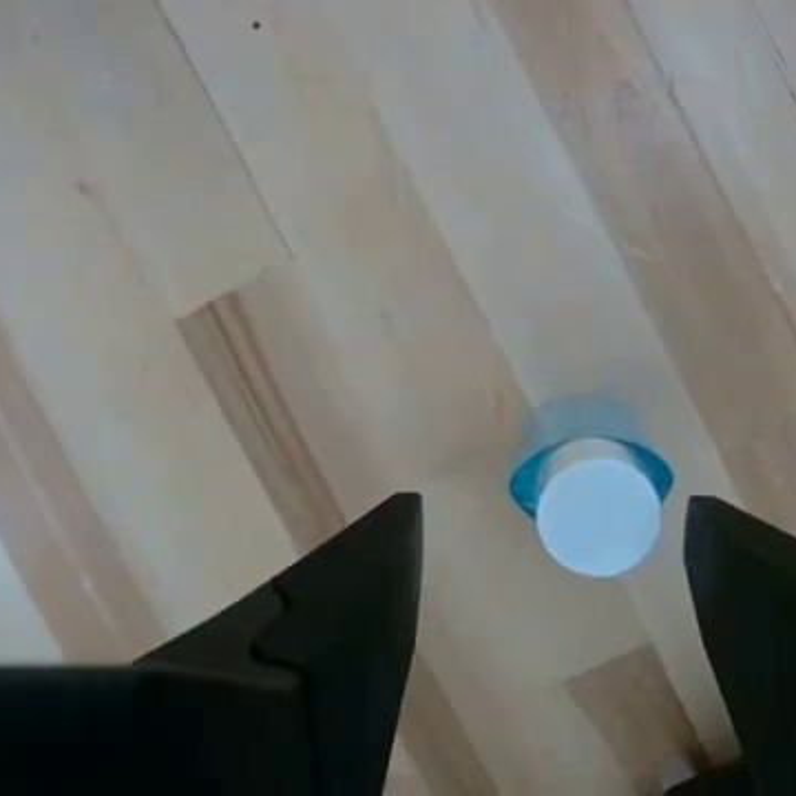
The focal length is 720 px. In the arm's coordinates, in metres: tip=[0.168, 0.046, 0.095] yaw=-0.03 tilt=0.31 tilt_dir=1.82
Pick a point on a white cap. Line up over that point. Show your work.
White cap: at (598, 514)
Where the gripper would land: (554, 493)
Error right in the picture ~ 0.007 m
Error up in the picture ~ -0.004 m
Picture right, in the arm's axes = (cos(yaw), sin(yaw)) = (cos(-0.03), sin(-0.03)) = (1.000, -0.030)
Picture up, in the arm's axes = (-sin(yaw), cos(yaw)) = (0.030, 1.000)
Move = error right * picture right + error up * picture up = 0.007 * (1.000, -0.030) + (-0.004) * (0.030, 1.000) = (0.007, -0.004) m
Target = tip + move = (0.168, 0.046) + (0.007, -0.004) = (0.175, 0.042) m
Distance to move = sqrt(0.007**2 + (-0.004)**2) = 0.008 m
Lined up already (within 0.02 m)? 0.008 < 0.02, so yes
